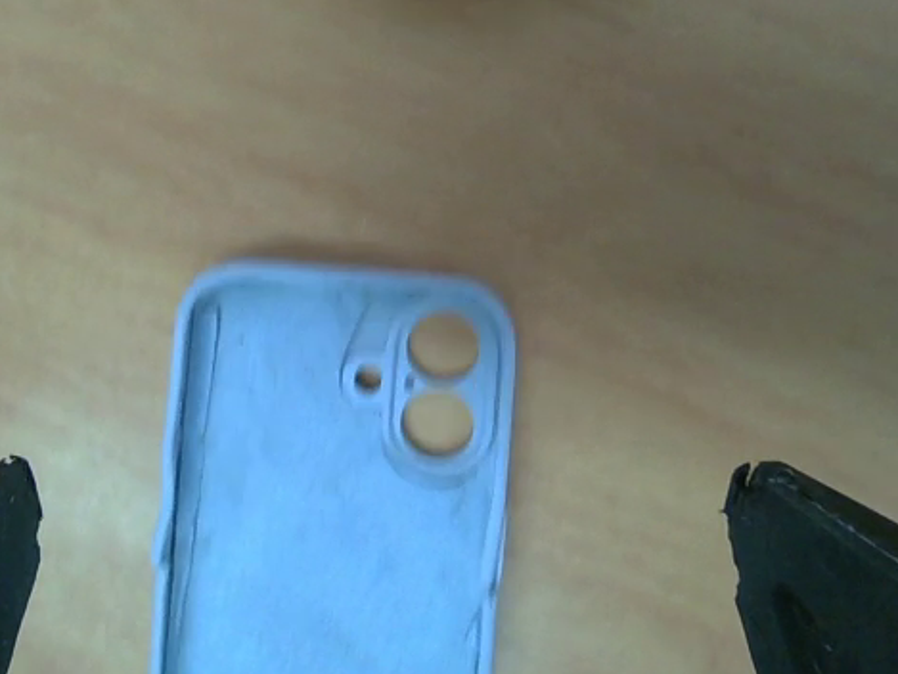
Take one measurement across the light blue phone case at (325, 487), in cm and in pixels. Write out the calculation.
Actual size ~ 7.9 cm
Edge pixels: (164, 478), (504, 499)
Apparent size = sqrt((504 - 164)**2 + (499 - 478)**2) = 341 px
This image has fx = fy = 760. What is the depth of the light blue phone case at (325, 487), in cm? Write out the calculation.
Depth = focal length * actual size / apparent size = 760 * 7.9 / 341 = 17.6 cm
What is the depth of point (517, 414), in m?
0.170
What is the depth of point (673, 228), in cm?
16.7
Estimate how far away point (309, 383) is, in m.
0.173
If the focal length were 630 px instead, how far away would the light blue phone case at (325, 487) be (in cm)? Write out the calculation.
Depth = focal length * actual size / apparent size = 630 * 7.9 / 341 = 14.6 cm
